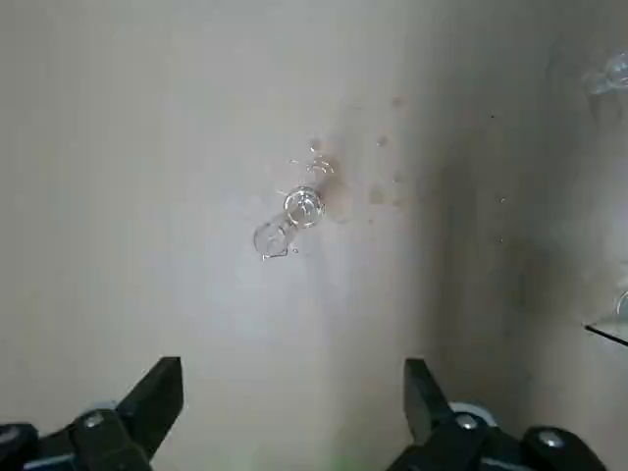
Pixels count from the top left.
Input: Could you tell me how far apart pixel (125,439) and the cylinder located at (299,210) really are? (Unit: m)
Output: ~0.482 metres
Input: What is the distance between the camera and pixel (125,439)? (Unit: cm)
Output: ~8.8 centimetres
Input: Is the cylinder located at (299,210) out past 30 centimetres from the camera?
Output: yes
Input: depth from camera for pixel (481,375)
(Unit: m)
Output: ~0.591 metres
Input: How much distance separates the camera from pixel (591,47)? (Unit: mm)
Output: ~485 millimetres
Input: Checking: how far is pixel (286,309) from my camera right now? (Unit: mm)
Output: ~596 millimetres
